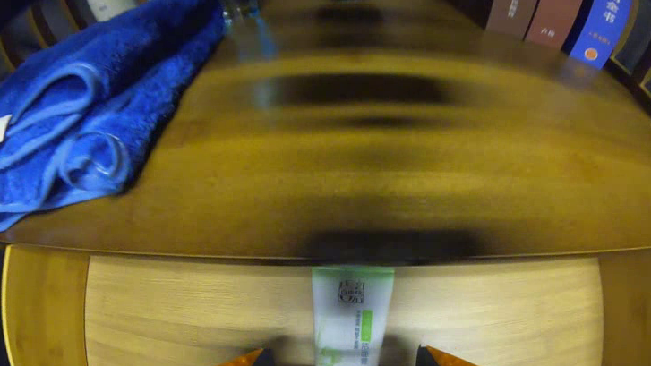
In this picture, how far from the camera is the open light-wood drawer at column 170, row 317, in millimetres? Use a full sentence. In camera coordinates, the open light-wood drawer at column 170, row 317 has a depth of 188 mm.
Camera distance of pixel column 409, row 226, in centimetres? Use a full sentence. Seen from the camera, pixel column 409, row 226 lies at a depth of 8.8 cm.
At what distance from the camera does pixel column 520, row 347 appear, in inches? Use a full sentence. The depth of pixel column 520, row 347 is 5.8 in.
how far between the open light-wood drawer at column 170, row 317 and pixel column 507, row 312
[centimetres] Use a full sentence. Going straight from the open light-wood drawer at column 170, row 317 to pixel column 507, row 312 covers 26.3 cm.
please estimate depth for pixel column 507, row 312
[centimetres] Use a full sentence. The estimated depth of pixel column 507, row 312 from the camera is 16.3 cm.
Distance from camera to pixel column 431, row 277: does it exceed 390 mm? no
